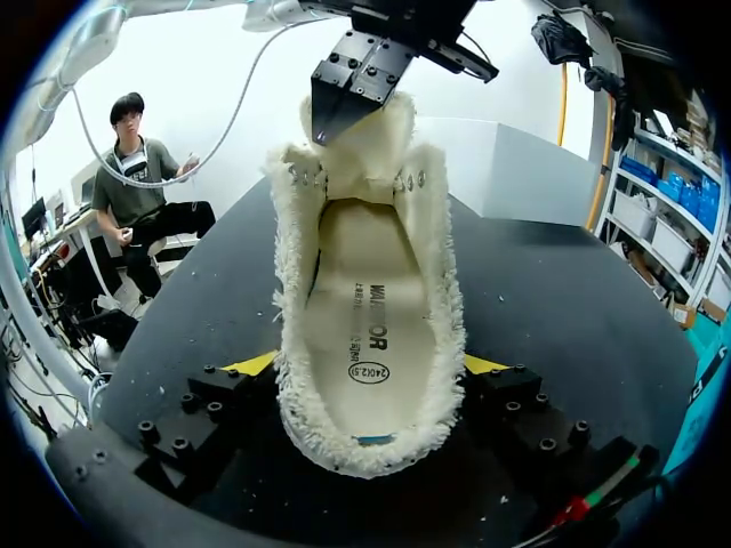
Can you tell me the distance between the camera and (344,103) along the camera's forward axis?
0.11 metres

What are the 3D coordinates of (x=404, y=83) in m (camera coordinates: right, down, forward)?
(0.220, -1.094, 1.073)

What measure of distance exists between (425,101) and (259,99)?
3.220 feet

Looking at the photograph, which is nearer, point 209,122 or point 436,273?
point 436,273

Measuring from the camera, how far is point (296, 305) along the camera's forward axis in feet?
0.30

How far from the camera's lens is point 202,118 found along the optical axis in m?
1.03

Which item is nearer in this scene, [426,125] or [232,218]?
[232,218]

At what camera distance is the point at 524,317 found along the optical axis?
15.4 centimetres

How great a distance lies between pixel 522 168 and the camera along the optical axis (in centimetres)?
27.1

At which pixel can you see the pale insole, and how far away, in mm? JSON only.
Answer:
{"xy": [366, 325], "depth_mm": 120}

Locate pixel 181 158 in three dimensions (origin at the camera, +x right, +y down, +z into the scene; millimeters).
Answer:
(-1303, -797, 1164)

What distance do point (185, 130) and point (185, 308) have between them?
1.72m

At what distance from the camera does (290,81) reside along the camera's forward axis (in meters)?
1.00

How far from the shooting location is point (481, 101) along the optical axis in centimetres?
109.8

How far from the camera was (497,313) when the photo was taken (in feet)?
0.52

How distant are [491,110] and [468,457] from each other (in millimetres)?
1706

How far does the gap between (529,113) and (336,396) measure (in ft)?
6.17

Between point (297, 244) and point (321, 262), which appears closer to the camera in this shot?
point (297, 244)
